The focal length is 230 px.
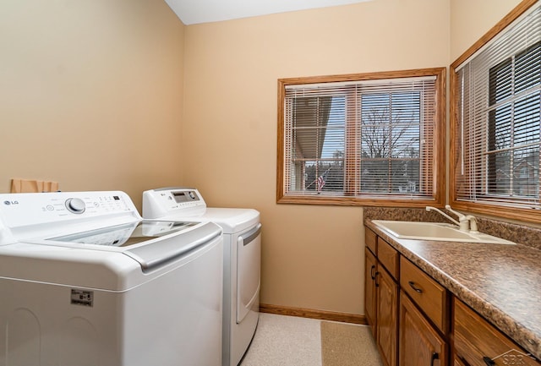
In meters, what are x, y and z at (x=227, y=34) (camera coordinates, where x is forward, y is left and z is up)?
(2.33, 0.43, 1.50)

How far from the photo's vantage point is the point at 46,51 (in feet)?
3.90

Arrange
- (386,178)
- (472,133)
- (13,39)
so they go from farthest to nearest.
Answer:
(386,178)
(472,133)
(13,39)

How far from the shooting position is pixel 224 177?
232 centimetres

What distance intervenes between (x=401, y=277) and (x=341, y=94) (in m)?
1.64

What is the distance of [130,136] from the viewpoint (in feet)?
5.69

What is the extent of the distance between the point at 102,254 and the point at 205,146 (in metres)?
1.80

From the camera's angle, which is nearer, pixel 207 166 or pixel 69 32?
pixel 69 32

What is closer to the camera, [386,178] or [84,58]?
[84,58]

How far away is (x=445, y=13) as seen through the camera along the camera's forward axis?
1.93 meters

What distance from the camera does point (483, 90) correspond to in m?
1.58

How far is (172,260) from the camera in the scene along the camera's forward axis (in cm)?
81

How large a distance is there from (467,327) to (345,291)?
1.50 meters

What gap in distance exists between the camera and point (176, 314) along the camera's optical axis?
0.84m

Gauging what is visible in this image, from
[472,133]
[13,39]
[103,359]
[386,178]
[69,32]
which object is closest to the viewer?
[103,359]

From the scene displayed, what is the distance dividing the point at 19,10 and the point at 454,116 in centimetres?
277

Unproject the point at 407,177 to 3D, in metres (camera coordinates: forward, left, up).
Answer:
(2.05, -1.22, 0.05)

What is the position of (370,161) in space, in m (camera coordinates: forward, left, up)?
(2.10, -0.91, 0.20)

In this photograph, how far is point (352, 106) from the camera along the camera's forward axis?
7.00ft

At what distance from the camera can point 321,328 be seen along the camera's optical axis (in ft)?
6.41

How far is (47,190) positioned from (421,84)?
2.76 meters

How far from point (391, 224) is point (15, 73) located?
8.07ft
